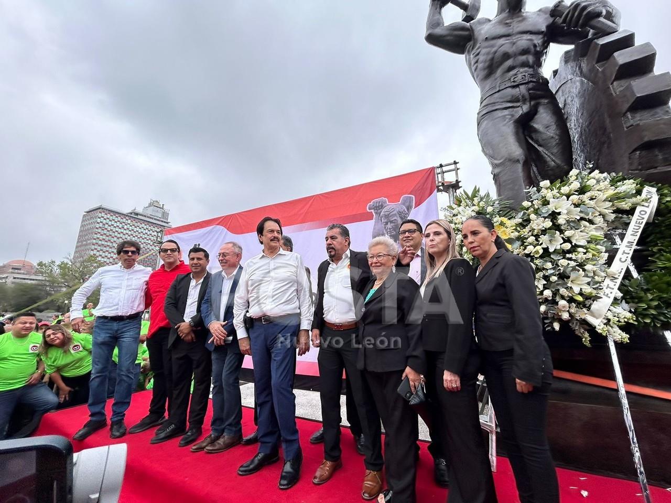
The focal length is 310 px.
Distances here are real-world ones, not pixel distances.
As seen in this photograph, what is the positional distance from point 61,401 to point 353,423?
12.7 ft

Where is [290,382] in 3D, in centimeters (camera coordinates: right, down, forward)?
(-34, 100, 234)

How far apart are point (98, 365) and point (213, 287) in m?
1.42

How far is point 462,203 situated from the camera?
106 inches

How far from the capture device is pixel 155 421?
3156 mm

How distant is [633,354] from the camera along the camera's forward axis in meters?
2.25

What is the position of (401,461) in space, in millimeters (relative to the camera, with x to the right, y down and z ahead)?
(381, 1217, 1789)

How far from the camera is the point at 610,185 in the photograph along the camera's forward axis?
246 centimetres

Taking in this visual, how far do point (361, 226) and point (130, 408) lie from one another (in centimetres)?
370

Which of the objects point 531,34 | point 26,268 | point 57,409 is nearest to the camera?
point 26,268

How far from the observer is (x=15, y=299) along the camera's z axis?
0.94m

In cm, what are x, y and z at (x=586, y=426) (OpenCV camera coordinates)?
(170, 119, 209)

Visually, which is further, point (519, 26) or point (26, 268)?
point (519, 26)

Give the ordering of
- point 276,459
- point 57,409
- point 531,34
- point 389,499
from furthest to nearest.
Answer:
1. point 57,409
2. point 531,34
3. point 276,459
4. point 389,499

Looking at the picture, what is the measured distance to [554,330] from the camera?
2467 mm

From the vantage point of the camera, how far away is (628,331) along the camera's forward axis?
226 centimetres

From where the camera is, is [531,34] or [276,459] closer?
[276,459]

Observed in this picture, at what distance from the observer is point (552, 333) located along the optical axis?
2473 mm

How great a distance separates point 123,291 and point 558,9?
539 cm

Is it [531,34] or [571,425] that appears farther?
[531,34]

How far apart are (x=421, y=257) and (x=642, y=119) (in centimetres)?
225

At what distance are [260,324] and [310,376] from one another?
2.05 m

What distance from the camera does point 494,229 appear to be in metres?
1.88
